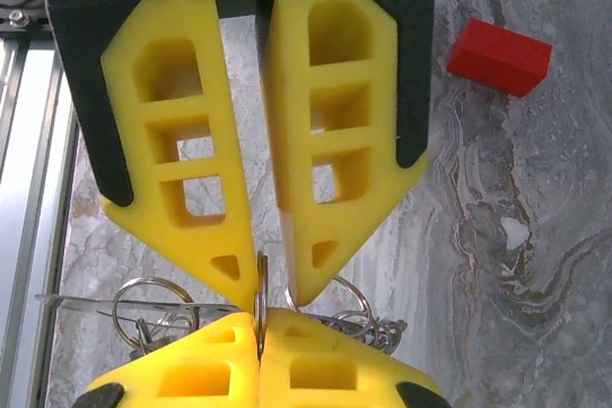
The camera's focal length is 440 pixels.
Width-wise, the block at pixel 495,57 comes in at 0.039 metres.
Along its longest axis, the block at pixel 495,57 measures 0.063 metres.
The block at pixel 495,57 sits 0.305 metres from the camera.
